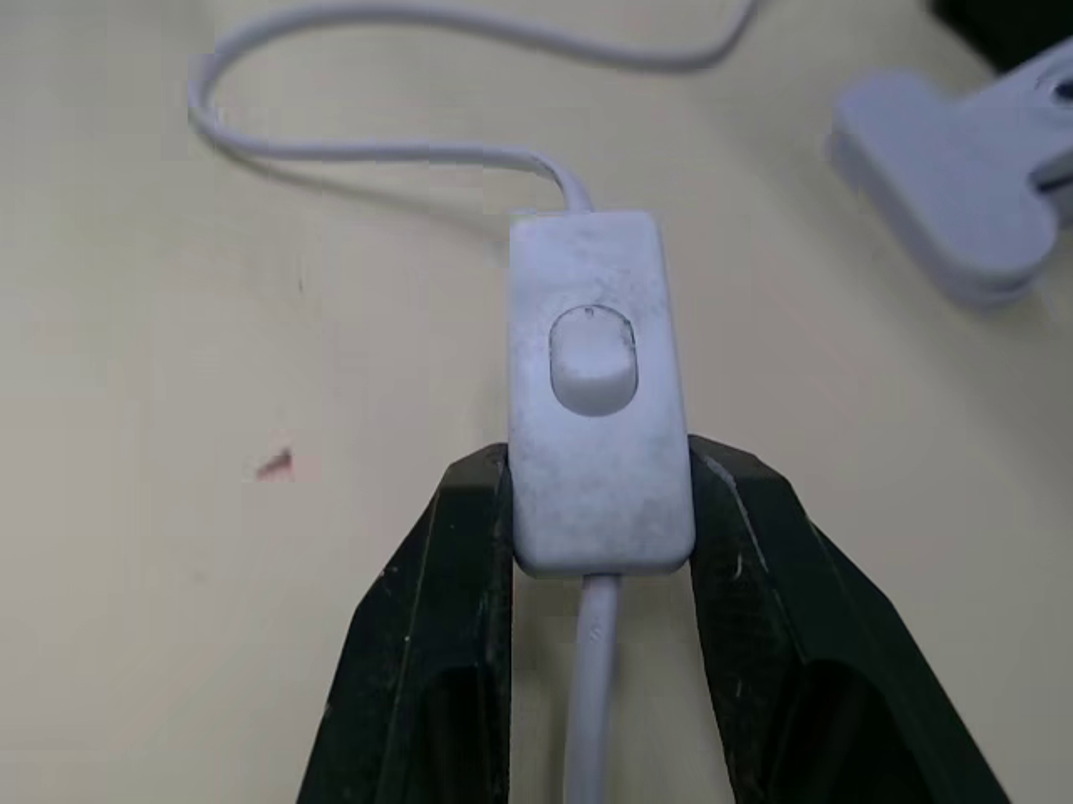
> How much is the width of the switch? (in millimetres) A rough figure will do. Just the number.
11
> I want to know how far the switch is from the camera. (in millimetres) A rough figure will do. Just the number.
86
